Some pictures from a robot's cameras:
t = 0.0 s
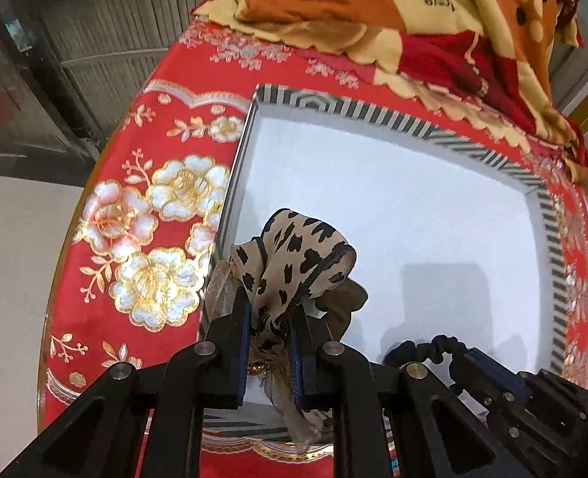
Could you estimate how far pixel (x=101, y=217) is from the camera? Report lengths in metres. 0.159 m
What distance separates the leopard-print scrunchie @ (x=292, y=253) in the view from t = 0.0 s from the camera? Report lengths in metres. 0.096 m
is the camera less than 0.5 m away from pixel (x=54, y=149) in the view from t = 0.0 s Nope
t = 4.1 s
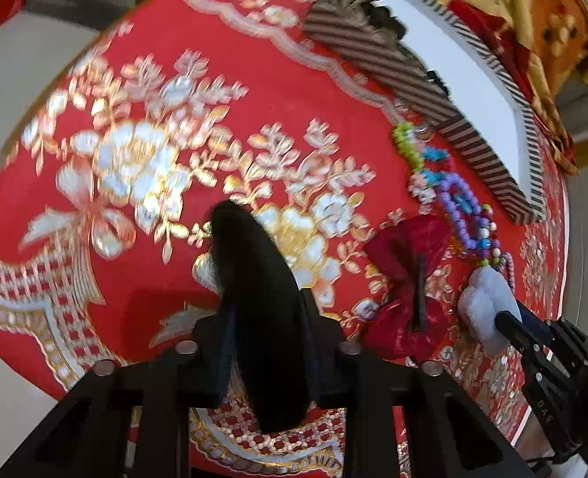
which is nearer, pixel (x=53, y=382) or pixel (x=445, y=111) Pixel (x=53, y=382)
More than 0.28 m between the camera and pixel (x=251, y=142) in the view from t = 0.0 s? Nope
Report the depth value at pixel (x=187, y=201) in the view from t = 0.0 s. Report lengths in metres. 0.185 m
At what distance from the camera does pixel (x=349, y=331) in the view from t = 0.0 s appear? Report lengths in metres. 0.170 m
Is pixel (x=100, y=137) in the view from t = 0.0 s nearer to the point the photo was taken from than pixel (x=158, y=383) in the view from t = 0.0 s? Nope
